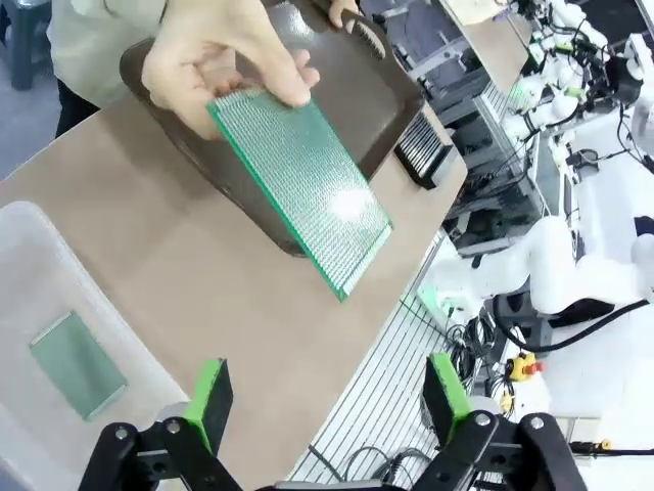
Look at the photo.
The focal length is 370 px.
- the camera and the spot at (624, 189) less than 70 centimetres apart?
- Nope
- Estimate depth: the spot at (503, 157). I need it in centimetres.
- Roughly 174.7 centimetres
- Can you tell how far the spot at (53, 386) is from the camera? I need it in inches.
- Roughly 13.3 inches
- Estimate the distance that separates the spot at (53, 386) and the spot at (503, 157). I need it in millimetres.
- Roughly 1997 millimetres
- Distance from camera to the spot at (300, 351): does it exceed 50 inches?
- Nope
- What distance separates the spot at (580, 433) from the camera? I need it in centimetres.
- Roughly 178.6 centimetres
